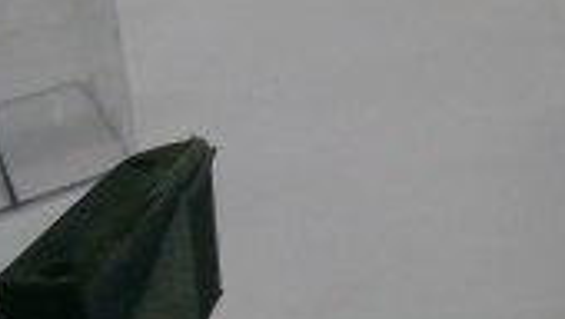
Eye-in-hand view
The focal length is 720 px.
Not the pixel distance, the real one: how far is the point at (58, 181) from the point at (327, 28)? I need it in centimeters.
About 14.2 centimeters.

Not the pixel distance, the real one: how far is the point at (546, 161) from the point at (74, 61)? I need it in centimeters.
About 16.9 centimeters.

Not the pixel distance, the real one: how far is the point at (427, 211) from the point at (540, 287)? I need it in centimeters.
About 4.6 centimeters.

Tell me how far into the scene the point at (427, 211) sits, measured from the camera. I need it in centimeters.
Approximately 24.5 centimeters.

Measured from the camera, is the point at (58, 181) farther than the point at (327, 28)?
No

